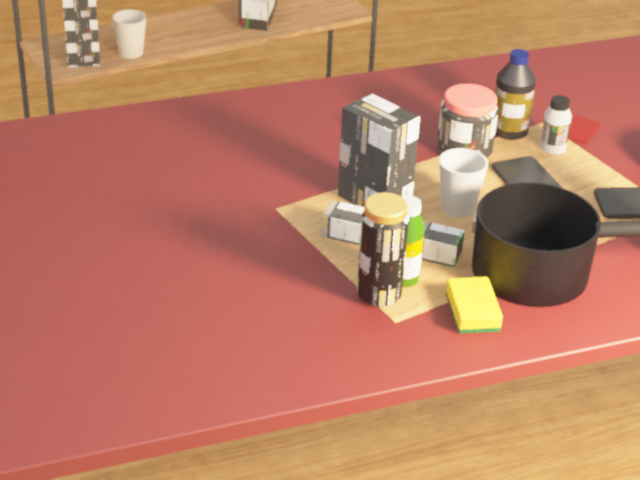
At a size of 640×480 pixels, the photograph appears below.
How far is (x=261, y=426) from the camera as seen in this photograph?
161.4 cm

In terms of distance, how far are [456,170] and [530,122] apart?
0.286 meters

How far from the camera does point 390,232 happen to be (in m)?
1.713

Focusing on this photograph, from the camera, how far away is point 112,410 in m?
1.607

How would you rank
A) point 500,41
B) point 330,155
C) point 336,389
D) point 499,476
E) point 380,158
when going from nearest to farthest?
point 336,389
point 380,158
point 330,155
point 499,476
point 500,41

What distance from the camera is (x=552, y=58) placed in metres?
2.407

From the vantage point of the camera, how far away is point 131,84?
4.009m

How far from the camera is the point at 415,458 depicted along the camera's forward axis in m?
2.752

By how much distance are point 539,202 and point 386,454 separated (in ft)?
3.322

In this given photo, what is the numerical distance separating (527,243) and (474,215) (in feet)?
0.290

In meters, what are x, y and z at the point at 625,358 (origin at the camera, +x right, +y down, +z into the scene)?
(0.704, 0.273, 3.040)

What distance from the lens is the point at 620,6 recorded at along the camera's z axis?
4.586 meters

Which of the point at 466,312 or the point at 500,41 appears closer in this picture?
the point at 466,312

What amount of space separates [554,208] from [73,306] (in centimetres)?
69.2

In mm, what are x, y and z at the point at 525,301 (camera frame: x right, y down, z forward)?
(280, 84, 1799)

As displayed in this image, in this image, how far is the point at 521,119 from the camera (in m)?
2.143

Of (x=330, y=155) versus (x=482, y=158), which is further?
(x=330, y=155)
